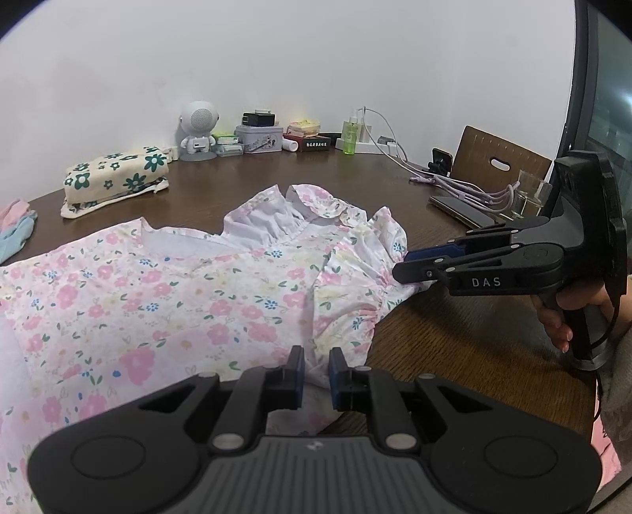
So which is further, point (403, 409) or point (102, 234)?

point (102, 234)

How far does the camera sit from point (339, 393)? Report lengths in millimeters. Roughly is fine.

101 millimetres

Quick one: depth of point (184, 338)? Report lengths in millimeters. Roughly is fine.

164 millimetres

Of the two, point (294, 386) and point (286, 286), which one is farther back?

point (286, 286)

